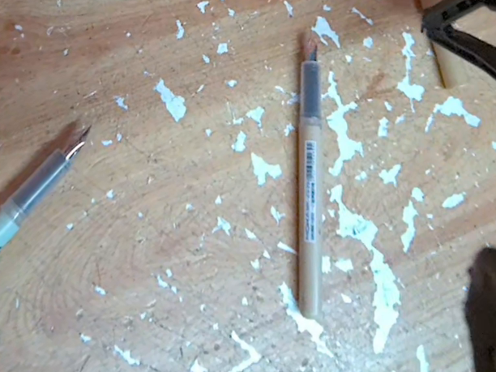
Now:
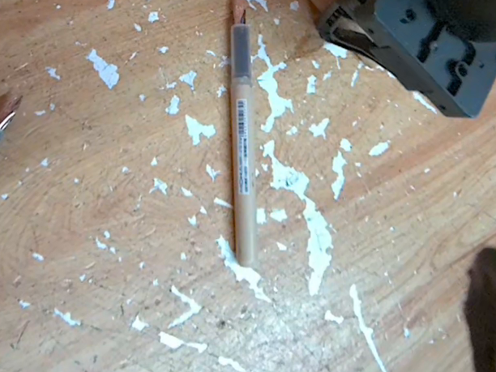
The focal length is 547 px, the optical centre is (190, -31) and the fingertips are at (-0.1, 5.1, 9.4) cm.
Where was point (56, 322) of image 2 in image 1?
[115, 359]
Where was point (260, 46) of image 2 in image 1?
[331, 84]
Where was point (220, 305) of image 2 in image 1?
[281, 355]
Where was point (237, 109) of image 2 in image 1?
[306, 150]
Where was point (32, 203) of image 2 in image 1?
[96, 235]
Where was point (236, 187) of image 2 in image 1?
[302, 233]
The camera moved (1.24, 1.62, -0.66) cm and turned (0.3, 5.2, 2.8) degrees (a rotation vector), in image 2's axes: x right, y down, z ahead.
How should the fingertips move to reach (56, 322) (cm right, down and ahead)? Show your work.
In image 1: (115, 359)
Lens distortion: small
Corrected for the turn = (115, 359) rotated by (-0.3, -5.2, -2.8) degrees = (83, 374)
Disparity in y = 374 − 322 = 52 px
Pixels from centre = 374 − (-31) = 405 px
Depth = (focal length × move down − pixels from centre × move ahead) / disparity = (547 × 1.62 − 405 × (-0.66)) / 52 = (886.14 − (-267.3)) / 52 = 1153.44 / 52 = 22.2 cm
Right of the camera ≈ -5.4 cm
Down from the camera ≈ 13.5 cm
From the fingertips = (right, down, depth) − fingertips = (-5.4, 13.5, 22.2) − (-0.1, 5.1, 9.4) = (-5.3, 8.4, 12.8) cm
Between the fingers? no
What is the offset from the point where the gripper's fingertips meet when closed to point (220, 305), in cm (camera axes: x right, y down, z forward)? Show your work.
In image 1: (281, 355)
Lens distortion: small
Corrected for the turn = (281, 355) rotated by (-0.3, -5.2, -2.8) degrees = (249, 351)
Disparity in y = 351 − 305 = 46 px
Pixels from centre = 351 − (-31) = 382 px
Depth = (focal length × move down − pixels from centre × move ahead) / disparity = (547 × 1.62 − 382 × (-0.66)) / 46 = (886.14 − (-252.12)) / 46 = 1138.26 / 46 = 24.7 cm
Right of the camera ≈ 1.4 cm
Down from the camera ≈ 14.2 cm
From the fingertips = (right, down, depth) − fingertips = (1.4, 14.2, 24.7) − (-0.1, 5.1, 9.4) = (1.5, 9.1, 15.3) cm
Between the fingers? no
